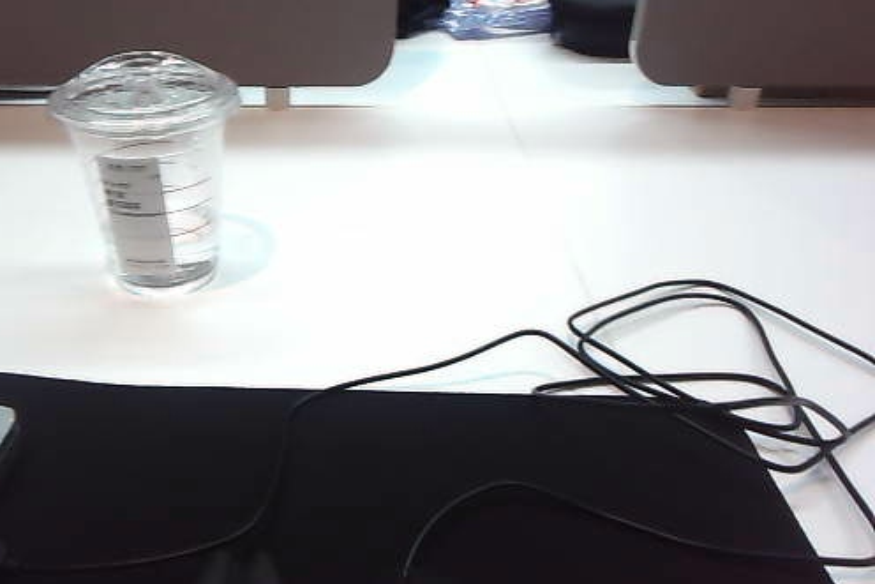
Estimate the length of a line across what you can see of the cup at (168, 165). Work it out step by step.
True size ~ 12.8 cm
Endpoints: (125, 54), (212, 276)
Apparent size = sqrt((212 - 125)**2 + (276 - 54)**2) = 238 px
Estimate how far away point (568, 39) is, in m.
0.862
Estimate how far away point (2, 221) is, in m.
0.527
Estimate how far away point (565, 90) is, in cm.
75.3
